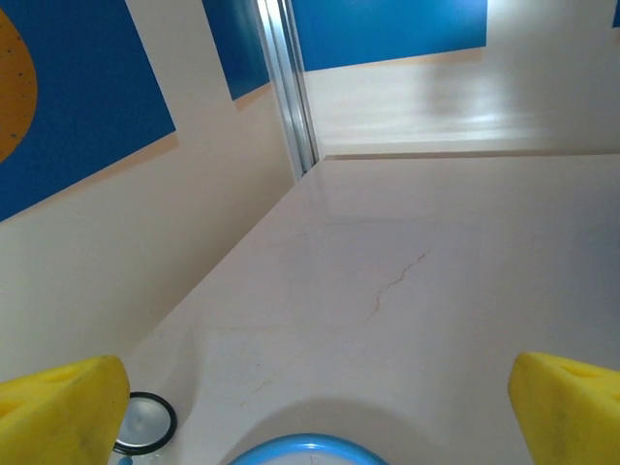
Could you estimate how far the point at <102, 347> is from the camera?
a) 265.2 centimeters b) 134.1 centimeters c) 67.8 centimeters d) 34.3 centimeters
d)
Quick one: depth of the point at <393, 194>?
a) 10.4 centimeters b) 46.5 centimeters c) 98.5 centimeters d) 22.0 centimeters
b)
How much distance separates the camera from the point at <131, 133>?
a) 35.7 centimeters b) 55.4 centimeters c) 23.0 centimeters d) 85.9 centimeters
a)
